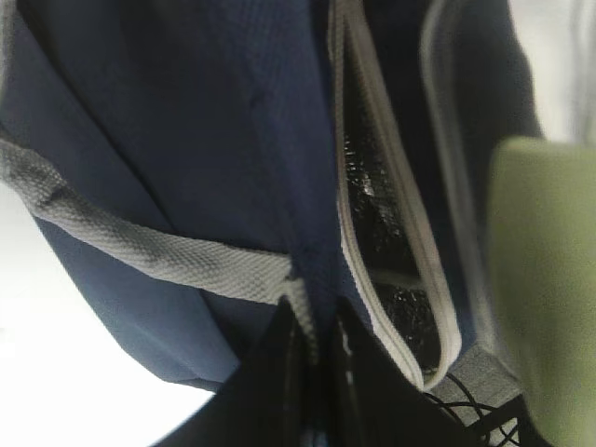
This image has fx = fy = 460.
[request] How distant is the point at 57,350 from the point at 251,393, in cm?
[reply] About 26.0 cm, straight-line.
[request] In this picture, how far from the camera is the point at 68,307, in cm?
[reply] 28.6 cm or so.
[request] What depth would a depth sensor at the camera report for the point at 54,324, in cm?
[reply] It's 28.4 cm away.
[request] How far is the point at 407,382 located from the point at 68,307, in cm?
[reply] roughly 26.5 cm
